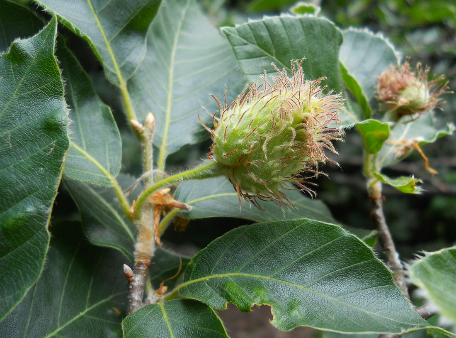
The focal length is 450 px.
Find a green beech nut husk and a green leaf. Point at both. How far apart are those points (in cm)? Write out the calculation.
Green beech nut husk: at (275, 134), depth ≈ 8.1 cm
Green leaf: at (301, 277), depth ≈ 8.3 cm
Offset in the image plane ≈ 2.7 cm
Depth offset = 8.3 − 8.1 = 0.2 cm
Distance = √(offset in the image plane² + depth offset²) = √(2.7² + 0.2²) = 2.7 cm
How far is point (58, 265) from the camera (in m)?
0.093
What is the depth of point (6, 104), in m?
0.077
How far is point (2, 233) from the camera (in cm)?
7.4
